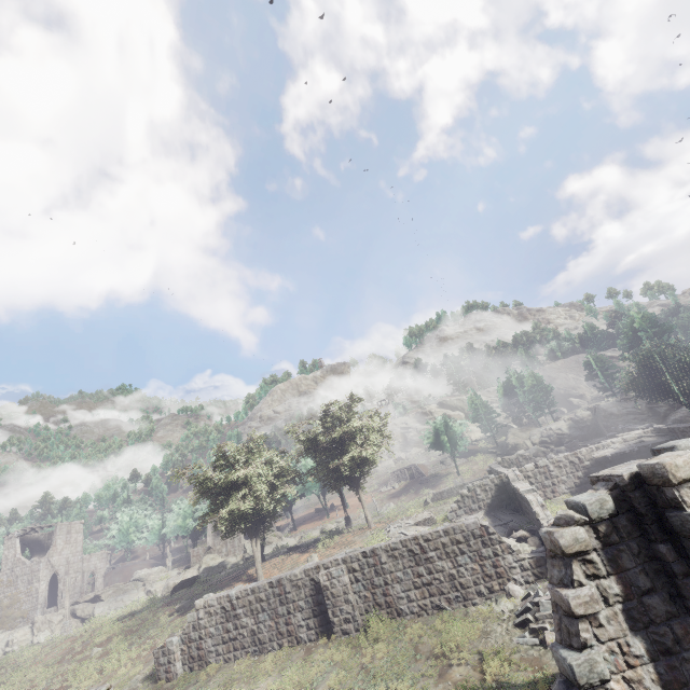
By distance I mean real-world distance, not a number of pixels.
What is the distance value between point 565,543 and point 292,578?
1379 centimetres

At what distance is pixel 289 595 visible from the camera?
54.4ft

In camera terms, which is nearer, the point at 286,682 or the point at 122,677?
the point at 286,682

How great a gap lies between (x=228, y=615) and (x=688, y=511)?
63.1 ft

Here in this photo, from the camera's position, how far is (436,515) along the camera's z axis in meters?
26.0

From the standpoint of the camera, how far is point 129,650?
22.0 m

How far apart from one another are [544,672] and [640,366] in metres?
25.4

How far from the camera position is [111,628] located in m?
26.1

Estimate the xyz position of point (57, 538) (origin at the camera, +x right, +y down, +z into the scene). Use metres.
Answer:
(-38.88, 26.19, 46.69)

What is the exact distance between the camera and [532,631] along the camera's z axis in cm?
1184

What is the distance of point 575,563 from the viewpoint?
721 cm

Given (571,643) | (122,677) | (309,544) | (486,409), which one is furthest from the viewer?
(486,409)

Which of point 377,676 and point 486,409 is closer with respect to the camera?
point 377,676

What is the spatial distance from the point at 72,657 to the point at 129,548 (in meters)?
66.7

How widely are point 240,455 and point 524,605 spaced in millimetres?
20664

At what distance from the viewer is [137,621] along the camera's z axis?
2608cm

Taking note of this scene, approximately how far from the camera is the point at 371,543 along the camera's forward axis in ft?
80.8

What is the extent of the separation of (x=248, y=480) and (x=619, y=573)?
2384cm

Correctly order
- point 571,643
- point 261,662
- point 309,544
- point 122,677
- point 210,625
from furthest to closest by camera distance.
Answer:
1. point 309,544
2. point 122,677
3. point 210,625
4. point 261,662
5. point 571,643

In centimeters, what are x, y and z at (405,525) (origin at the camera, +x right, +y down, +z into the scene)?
(435, 1288, 2461)

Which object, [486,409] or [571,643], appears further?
[486,409]

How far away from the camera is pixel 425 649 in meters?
12.9

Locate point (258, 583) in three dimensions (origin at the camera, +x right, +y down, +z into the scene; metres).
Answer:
(-4.37, 12.02, 17.36)
